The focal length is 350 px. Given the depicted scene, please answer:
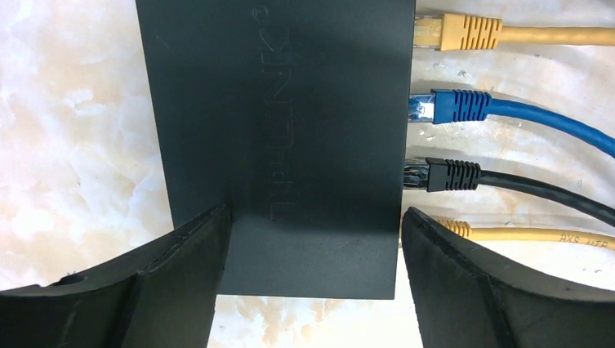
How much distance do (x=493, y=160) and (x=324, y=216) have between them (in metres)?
0.083

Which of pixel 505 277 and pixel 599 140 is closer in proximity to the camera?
pixel 505 277

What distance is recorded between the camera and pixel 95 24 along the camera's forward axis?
15.4 centimetres

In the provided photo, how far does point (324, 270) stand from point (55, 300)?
11.9 centimetres

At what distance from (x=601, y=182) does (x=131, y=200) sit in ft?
0.753

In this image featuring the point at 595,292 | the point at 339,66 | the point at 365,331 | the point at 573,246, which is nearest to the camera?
the point at 595,292

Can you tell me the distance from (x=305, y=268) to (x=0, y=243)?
178 millimetres

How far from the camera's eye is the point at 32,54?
16.1cm

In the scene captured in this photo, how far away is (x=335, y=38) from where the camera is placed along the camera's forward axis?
12.5 cm

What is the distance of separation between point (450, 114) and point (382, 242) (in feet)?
0.196

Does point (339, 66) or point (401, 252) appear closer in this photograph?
point (339, 66)

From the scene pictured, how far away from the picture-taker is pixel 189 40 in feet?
0.423

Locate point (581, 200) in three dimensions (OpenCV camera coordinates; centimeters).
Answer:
(11.0, 1.1, 13.8)

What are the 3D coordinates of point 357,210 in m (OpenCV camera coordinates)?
(0.021, 0.015, 0.148)

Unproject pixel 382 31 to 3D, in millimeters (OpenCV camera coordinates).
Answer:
(27, -50, 123)

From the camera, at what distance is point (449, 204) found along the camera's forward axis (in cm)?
17.0

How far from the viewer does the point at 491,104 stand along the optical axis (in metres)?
0.138

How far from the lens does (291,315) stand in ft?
0.662

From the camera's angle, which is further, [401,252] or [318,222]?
[401,252]

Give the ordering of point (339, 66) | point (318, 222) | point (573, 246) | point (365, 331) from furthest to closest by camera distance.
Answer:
1. point (365, 331)
2. point (573, 246)
3. point (318, 222)
4. point (339, 66)

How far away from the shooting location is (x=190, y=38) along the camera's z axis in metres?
0.129

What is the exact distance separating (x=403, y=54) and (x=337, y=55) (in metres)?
0.023

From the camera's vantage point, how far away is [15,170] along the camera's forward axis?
0.601ft
